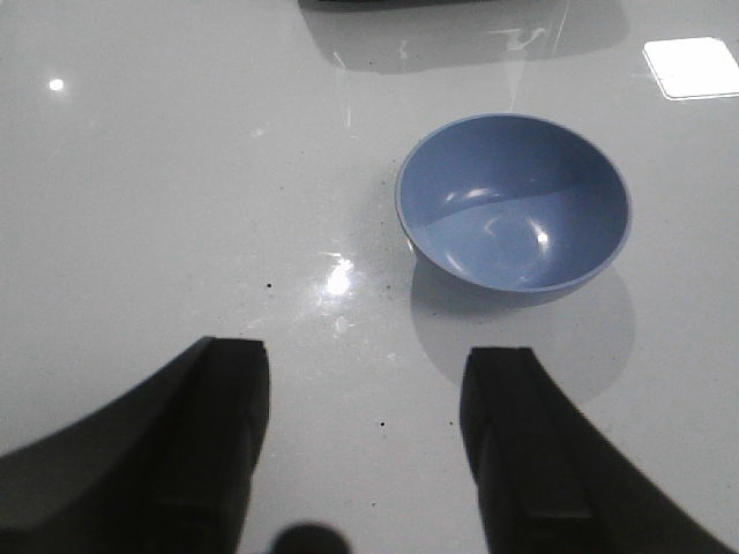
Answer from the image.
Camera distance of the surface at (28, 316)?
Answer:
About 14.4 in
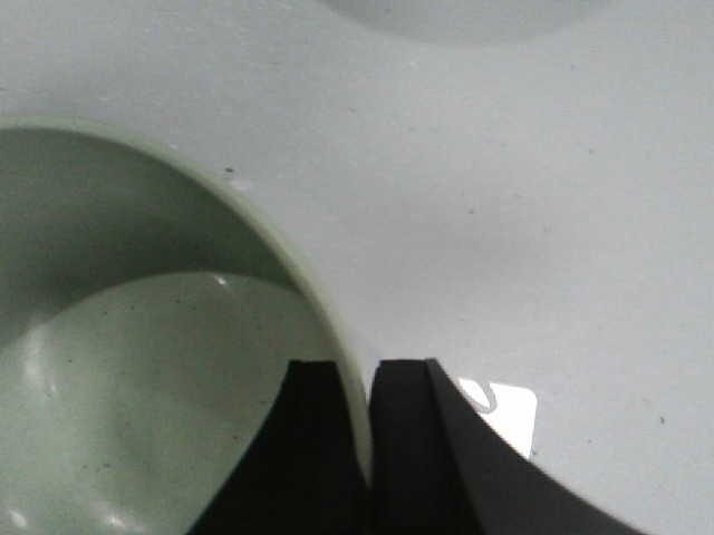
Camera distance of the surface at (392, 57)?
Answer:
About 7.3 in
